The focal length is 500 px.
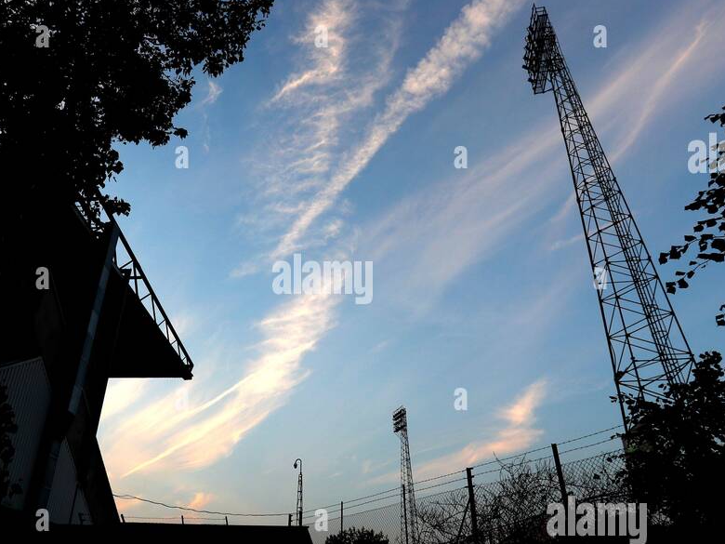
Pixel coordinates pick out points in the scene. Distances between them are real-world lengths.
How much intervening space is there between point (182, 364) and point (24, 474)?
8063 mm

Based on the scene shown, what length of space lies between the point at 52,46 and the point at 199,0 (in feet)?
12.0

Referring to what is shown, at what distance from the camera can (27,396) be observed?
39.8 ft

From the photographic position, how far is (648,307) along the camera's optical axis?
21.6 meters

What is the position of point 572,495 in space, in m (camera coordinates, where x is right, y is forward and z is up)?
(5.45, 13.23, -5.99)

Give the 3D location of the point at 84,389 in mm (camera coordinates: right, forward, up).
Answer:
(-8883, 14827, -3755)

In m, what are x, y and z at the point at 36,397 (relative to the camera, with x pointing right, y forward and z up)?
(-8.95, 12.65, -3.46)

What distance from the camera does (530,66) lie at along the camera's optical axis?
29.0 meters

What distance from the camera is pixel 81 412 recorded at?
14.6 meters

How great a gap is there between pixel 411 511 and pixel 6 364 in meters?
13.7

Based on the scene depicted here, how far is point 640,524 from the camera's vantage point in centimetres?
670

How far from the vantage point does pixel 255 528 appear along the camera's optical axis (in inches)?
313

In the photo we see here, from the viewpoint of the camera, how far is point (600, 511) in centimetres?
836

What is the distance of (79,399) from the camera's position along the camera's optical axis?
46.8 ft

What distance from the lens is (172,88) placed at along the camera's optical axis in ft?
40.8
